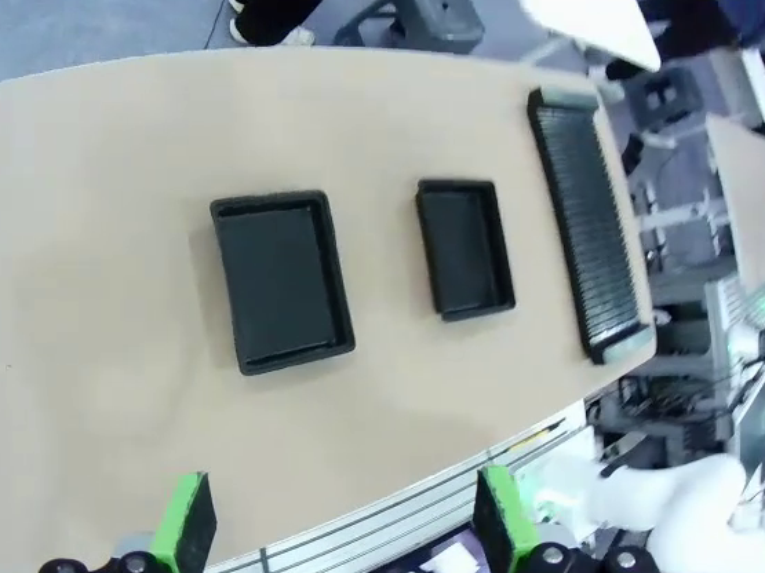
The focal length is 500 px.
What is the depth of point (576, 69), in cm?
227.6
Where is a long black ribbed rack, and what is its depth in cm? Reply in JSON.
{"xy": [614, 334], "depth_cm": 80.6}
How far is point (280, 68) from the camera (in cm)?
57.3
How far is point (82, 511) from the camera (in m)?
0.458
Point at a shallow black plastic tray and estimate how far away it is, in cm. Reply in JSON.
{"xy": [290, 307], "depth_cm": 57.1}
